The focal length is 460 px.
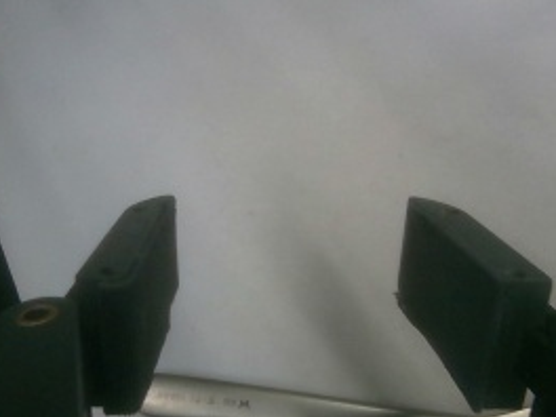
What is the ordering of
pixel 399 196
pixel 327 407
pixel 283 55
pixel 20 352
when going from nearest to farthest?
pixel 20 352 → pixel 327 407 → pixel 399 196 → pixel 283 55

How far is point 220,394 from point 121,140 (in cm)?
10.3

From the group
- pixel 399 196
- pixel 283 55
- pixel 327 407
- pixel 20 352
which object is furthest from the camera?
pixel 283 55

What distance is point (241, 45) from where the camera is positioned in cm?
18.7

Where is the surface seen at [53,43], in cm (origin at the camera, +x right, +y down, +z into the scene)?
(-10.2, -7.5, 20.0)

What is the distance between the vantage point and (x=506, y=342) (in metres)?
0.072

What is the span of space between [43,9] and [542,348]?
23.5 centimetres

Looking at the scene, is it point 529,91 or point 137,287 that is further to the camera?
point 529,91

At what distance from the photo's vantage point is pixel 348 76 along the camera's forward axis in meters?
0.176

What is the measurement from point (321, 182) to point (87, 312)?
4.18 inches

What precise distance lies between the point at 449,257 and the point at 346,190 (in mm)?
79

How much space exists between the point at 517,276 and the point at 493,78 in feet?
0.396

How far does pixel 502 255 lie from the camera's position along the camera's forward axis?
3.02 inches

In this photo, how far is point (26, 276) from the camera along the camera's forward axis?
162 mm

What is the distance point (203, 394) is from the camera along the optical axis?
139 mm

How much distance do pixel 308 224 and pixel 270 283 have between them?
0.024m

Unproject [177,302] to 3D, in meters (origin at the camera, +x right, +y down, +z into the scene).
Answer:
(-0.034, 0.032, 0.153)

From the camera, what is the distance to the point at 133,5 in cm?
20.2

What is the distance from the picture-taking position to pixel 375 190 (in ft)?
0.522

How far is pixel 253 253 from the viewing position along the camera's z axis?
0.512 ft

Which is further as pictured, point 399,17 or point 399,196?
point 399,17

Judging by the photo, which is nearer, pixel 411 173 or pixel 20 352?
pixel 20 352

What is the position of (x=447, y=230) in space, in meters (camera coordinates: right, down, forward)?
(0.030, 0.004, 0.085)
